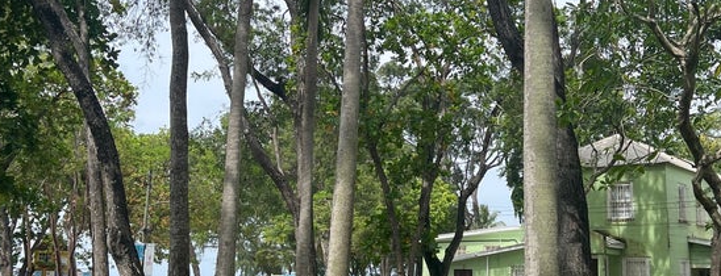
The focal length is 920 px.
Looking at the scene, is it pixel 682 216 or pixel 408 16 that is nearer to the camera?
pixel 408 16

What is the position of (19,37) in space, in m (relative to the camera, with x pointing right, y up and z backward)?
(-7.22, 2.13, -19.53)

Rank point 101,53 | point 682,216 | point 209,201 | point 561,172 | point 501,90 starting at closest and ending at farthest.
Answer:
point 561,172, point 101,53, point 501,90, point 682,216, point 209,201

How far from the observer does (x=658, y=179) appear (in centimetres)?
3037

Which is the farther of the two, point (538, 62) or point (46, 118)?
point (46, 118)

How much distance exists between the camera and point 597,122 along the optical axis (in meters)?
19.6

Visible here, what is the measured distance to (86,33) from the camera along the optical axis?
18913 mm

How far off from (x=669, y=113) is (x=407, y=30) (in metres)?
8.78

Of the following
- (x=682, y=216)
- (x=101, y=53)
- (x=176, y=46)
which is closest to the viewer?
(x=176, y=46)

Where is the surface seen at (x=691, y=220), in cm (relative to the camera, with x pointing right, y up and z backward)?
(1124, -279, -3144)

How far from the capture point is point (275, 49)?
26042mm

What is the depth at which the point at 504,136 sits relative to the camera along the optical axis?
27273 millimetres

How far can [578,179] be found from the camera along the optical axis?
12.7 metres

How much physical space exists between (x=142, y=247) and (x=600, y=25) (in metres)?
16.6

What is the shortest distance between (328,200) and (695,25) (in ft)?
101

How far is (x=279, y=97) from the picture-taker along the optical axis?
26734mm

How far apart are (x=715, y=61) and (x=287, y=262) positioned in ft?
143

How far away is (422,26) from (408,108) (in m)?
2.64

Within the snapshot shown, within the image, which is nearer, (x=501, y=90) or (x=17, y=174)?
(x=501, y=90)

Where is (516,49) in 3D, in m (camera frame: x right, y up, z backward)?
(2.28, 1.30, -13.57)

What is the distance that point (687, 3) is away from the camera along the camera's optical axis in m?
12.9

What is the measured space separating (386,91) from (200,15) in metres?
7.23

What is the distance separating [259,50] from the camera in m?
26.1
